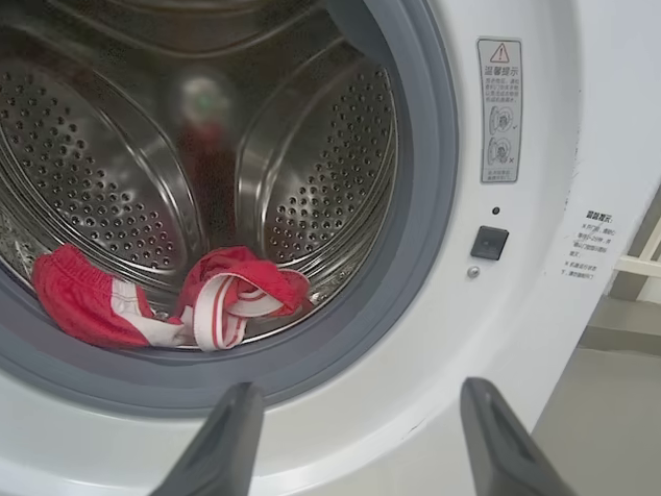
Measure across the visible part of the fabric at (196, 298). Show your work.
True size ≈ 19.5 cm
Edges: (37, 296), (305, 300)
Apparent size = sqrt((305 - 37)^2 + (300 - 296)^2) = 268 px
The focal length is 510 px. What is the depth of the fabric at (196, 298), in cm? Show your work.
Depth = focal length * true size / apparent size = 510 * 19.5 / 268 = 37.1 cm
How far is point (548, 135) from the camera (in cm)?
30.5
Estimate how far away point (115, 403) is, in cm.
34.9
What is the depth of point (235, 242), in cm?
60.3
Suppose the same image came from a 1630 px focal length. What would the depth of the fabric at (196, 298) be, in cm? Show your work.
Depth = focal length * true size / apparent size = 1630 * 19.5 / 268 = 118.6 cm
